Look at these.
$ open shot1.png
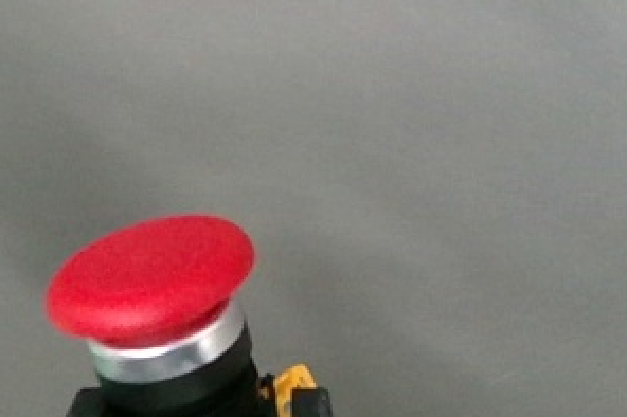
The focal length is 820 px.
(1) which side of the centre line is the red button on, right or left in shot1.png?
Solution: left
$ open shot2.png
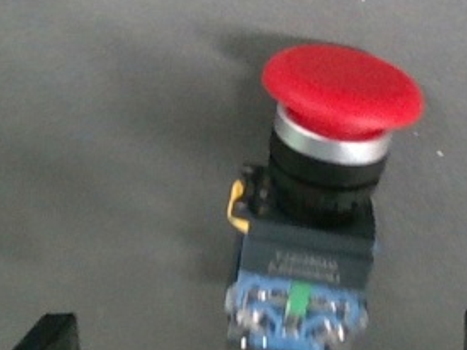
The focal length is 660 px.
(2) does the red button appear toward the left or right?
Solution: right
